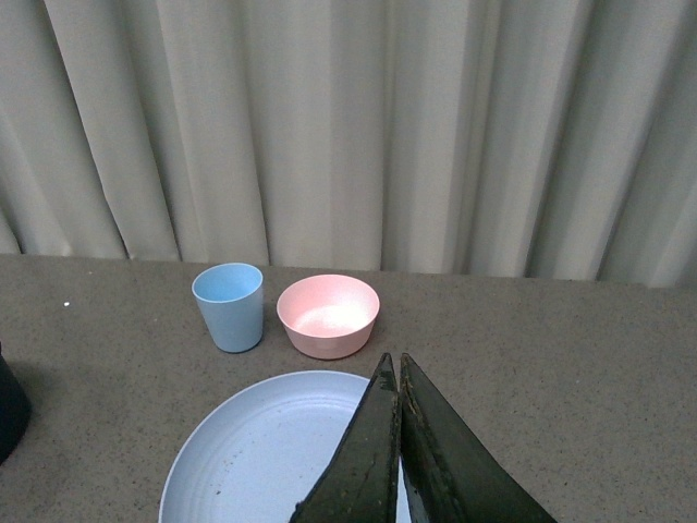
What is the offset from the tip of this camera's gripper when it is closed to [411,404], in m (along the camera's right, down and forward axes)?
(0.004, 0.003, -0.019)

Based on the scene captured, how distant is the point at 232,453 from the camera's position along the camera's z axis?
0.379m

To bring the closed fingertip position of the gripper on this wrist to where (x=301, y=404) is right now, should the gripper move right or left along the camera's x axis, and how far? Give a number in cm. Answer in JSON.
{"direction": "left", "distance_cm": 5.5}

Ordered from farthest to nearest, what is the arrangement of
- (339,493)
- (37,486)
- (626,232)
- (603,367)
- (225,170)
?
(626,232)
(225,170)
(603,367)
(37,486)
(339,493)

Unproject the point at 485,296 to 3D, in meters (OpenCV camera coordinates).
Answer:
(0.186, 0.041, 0.593)

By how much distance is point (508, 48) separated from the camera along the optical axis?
0.512 m

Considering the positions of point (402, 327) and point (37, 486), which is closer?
point (37, 486)

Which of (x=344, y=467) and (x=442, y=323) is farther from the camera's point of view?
(x=442, y=323)

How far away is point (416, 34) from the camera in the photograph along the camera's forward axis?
49.7 centimetres

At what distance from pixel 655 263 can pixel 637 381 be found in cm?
22.6

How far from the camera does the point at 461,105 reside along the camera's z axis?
524mm

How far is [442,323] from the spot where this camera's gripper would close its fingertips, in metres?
0.462

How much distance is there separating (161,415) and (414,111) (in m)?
0.450

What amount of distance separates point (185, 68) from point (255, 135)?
4.46 inches

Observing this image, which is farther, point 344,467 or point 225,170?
point 225,170

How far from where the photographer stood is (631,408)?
1.409 feet

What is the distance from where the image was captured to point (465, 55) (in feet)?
1.618

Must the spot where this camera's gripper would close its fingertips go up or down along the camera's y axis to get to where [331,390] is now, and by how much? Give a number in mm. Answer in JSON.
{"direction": "down", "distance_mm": 100}

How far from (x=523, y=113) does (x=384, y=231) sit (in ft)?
0.788

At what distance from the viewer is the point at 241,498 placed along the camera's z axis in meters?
0.347

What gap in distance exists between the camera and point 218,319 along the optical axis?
466mm

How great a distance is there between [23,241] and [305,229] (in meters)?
0.481

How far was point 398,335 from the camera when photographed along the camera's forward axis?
20.74 inches

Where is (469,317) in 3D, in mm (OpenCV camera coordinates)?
(155, 65, 555)

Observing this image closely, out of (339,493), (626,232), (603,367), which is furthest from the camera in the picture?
(626,232)

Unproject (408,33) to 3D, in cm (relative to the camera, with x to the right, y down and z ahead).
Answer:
(6.9, -27.1, 50.0)

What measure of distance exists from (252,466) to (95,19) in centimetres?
50.4
